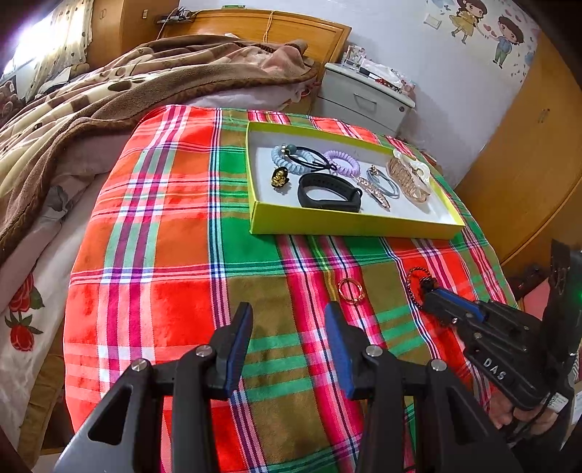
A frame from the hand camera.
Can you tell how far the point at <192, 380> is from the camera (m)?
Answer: 0.060 m
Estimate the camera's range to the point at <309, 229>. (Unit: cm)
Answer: 18.1 cm
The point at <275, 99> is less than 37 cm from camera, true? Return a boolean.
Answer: false
